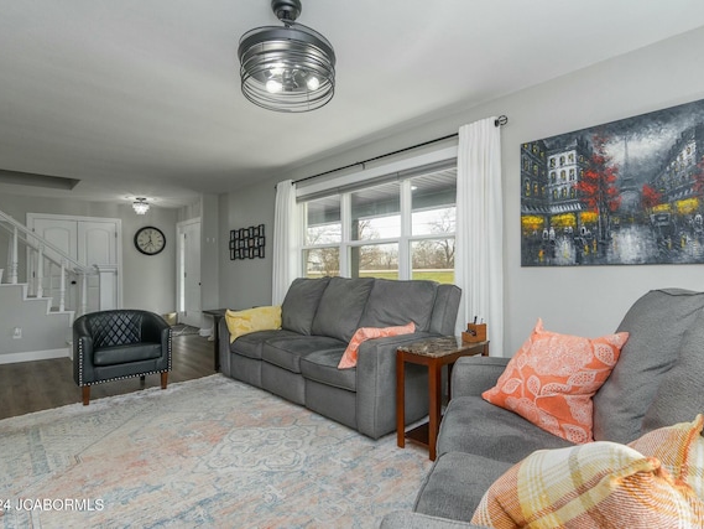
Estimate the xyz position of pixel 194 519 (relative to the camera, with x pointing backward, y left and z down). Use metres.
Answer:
(-1.69, 0.67, 1.09)

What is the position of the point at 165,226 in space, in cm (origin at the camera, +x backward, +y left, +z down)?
(-794, 373, -77)

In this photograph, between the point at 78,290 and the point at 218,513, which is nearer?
the point at 218,513

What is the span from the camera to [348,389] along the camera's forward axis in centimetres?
255

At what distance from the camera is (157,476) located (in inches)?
80.7

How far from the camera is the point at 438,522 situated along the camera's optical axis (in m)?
0.63

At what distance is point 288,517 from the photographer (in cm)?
170

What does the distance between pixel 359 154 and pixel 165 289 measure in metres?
5.59

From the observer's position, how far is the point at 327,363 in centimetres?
271

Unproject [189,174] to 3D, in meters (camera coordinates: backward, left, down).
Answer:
(-5.24, 2.14, -1.19)

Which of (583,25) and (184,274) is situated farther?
(184,274)

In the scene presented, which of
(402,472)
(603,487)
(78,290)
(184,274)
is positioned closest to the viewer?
(603,487)

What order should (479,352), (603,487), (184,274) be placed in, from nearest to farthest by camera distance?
(603,487), (479,352), (184,274)

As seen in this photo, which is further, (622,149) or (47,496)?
(622,149)

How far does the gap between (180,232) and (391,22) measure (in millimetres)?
6901

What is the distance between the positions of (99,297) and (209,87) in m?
3.96

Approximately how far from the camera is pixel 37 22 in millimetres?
2076

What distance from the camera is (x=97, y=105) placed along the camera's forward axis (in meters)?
3.11

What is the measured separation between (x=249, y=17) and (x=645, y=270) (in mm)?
2597

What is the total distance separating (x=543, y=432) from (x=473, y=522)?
88 cm

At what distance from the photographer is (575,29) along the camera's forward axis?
2.10 meters

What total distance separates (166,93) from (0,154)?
9.40ft

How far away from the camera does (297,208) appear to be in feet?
16.1
